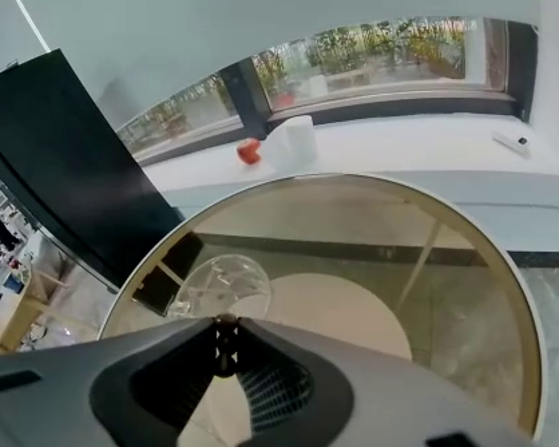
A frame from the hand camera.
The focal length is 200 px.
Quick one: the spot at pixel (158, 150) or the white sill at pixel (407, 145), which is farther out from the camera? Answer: It would be the spot at pixel (158, 150).
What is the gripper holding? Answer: Nothing
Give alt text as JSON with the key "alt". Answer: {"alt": "A gripper above a round glass table with a clear container on it, beside a white window sill"}
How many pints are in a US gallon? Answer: 8 pints
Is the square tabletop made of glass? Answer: The tabletop is glass, but it's round rather than square.
